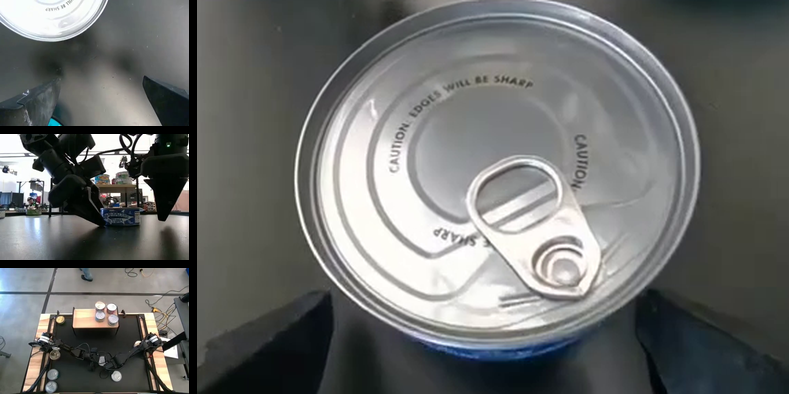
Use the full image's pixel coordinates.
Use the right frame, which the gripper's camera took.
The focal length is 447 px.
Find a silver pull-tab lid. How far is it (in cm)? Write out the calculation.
Location: (497, 172)
Endpoints: (490, 168), (592, 285)
Apparent size = sqrt((592 - 490)^2 + (285 - 168)^2) = 155 px
True size: about 3.4 cm
Depth = focal length * true size / apparent size = 447 * 3.4 / 155 = 9.8 cm
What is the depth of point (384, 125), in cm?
11.3
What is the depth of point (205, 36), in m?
0.151
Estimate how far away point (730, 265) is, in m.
0.106
